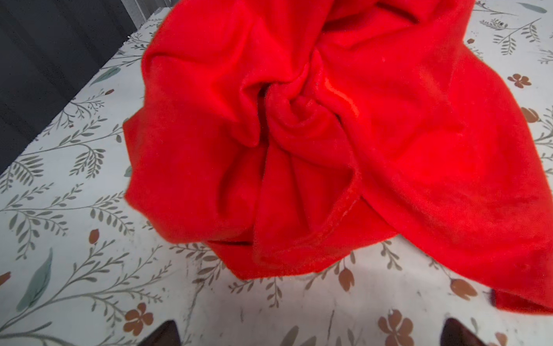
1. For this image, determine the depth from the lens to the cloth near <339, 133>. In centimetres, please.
10.6
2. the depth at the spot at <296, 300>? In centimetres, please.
13.0
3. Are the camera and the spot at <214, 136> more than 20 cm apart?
no
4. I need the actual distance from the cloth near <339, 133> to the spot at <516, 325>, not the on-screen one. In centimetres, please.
11.6
